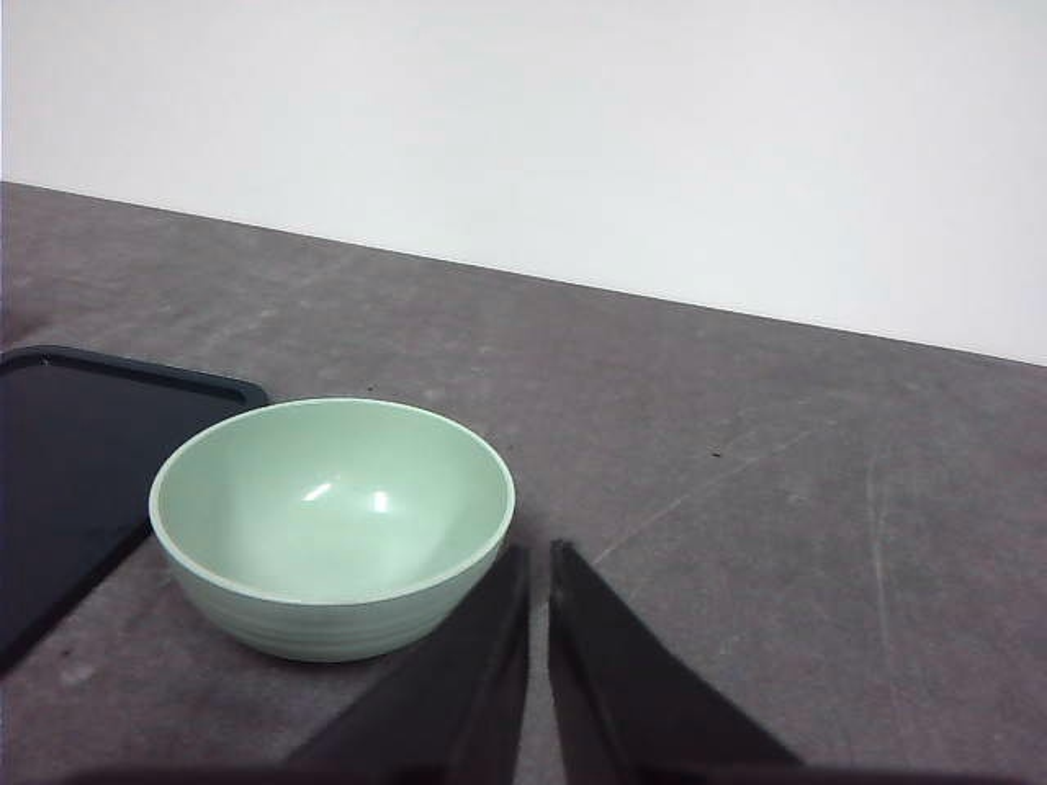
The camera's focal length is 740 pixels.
Of the two, the tray near (92, 421) and the bowl near (324, 527), the farther is the tray.
From the image, the width of the bowl near (324, 527) is estimated at 0.124 meters.
